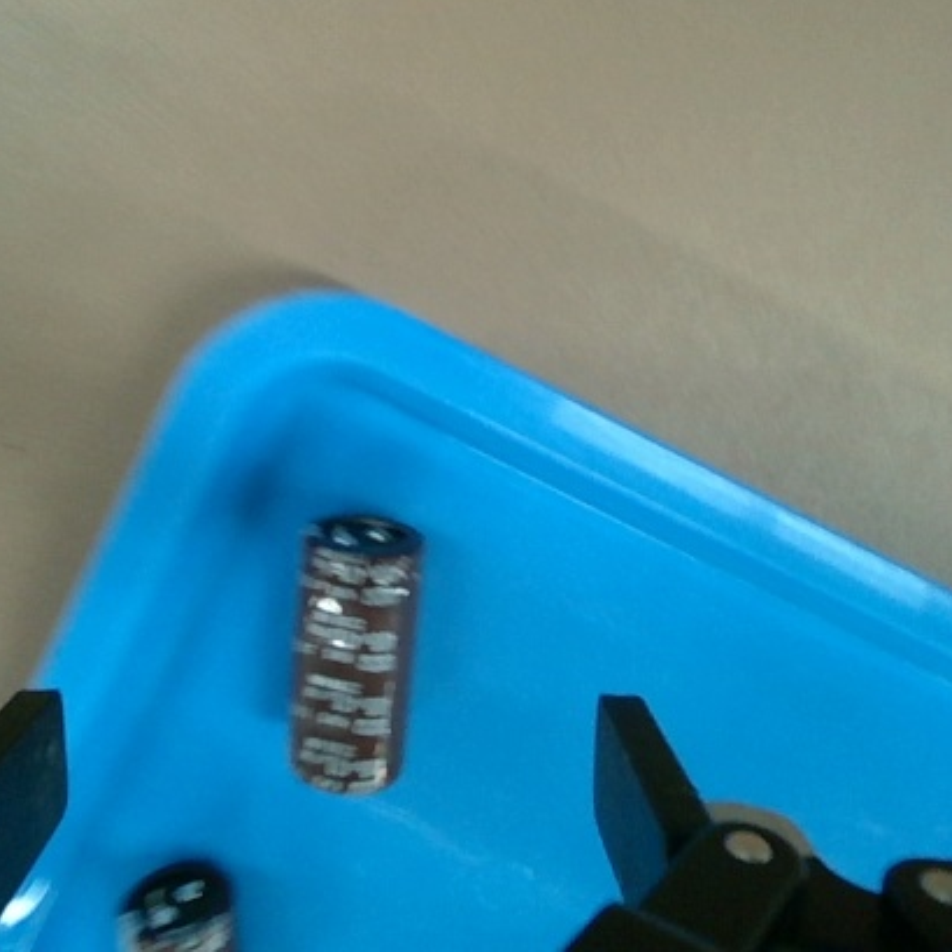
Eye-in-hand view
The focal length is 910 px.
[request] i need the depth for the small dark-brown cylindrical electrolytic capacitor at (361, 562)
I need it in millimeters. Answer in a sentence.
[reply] The small dark-brown cylindrical electrolytic capacitor at (361, 562) sits 203 millimetres from the camera.
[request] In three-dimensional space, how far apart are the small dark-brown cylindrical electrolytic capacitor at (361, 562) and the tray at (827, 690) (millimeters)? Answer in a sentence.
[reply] The tray at (827, 690) lies at a distance from the small dark-brown cylindrical electrolytic capacitor at (361, 562) of about 134 millimetres.
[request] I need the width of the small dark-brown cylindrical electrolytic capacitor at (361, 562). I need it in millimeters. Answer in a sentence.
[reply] The width of the small dark-brown cylindrical electrolytic capacitor at (361, 562) is 27 millimetres.
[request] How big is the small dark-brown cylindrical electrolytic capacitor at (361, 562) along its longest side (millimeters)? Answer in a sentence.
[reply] The overall length of the small dark-brown cylindrical electrolytic capacitor at (361, 562) works out to 65 millimetres.
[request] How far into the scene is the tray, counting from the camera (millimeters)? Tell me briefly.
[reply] From the lens, the tray is about 238 millimetres away.
